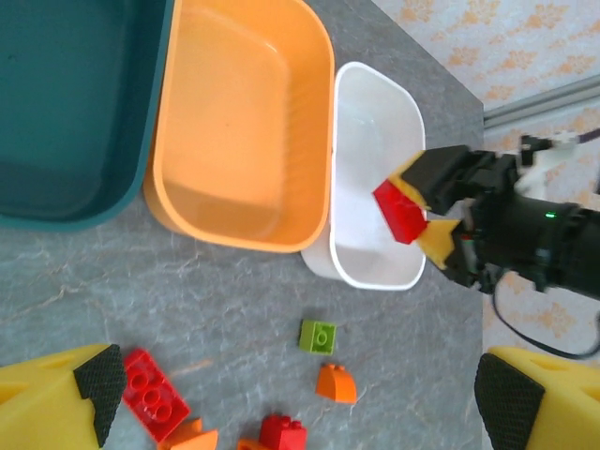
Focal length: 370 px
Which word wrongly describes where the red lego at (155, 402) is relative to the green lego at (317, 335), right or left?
Right
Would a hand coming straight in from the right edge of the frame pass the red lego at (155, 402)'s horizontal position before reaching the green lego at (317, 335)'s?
No
